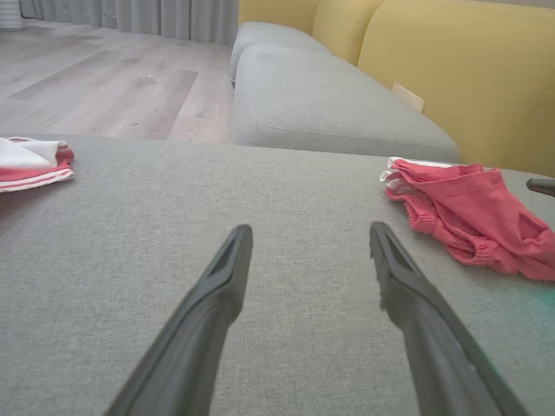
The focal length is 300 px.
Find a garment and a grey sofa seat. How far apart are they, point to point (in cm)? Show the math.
Garment: pixel (465, 209), depth ≈ 28.0 cm
Grey sofa seat: pixel (311, 105), depth ≈ 72.2 cm
Offset in the image plane ≈ 28.2 cm
Depth offset = 72.2 - 28.0 = 44.2 cm
Total distance = √(offset in the image plane² + depth offset²) = √(28.2² + 44.2²) = 52.4 cm
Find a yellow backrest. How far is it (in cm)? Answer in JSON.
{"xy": [523, 73], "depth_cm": 66.8}
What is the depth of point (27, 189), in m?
0.27
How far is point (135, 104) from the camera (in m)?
1.49
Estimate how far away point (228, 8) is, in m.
3.25
